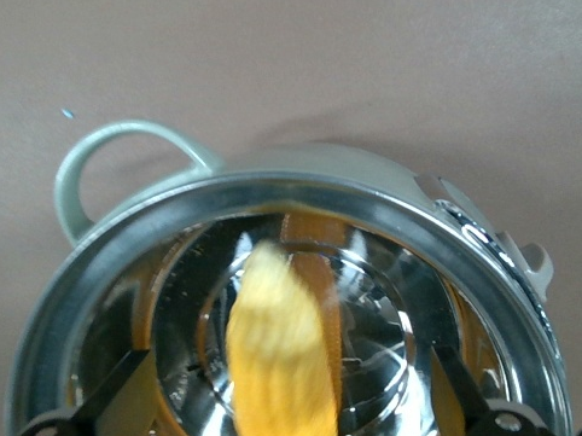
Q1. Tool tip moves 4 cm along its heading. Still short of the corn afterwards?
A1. No

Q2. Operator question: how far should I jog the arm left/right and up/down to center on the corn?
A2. 0.6 cm to the left / 1.9 cm down

